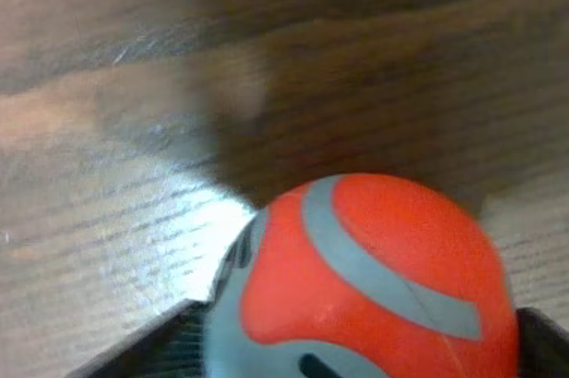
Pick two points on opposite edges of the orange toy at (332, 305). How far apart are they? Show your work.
Actual size ≈ 5.2 cm
Endpoints: (213, 305), (511, 305)
Size in pixels = 511 − 213 = 298 px
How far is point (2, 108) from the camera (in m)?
0.111
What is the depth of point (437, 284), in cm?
7.9
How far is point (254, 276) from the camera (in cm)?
8.2
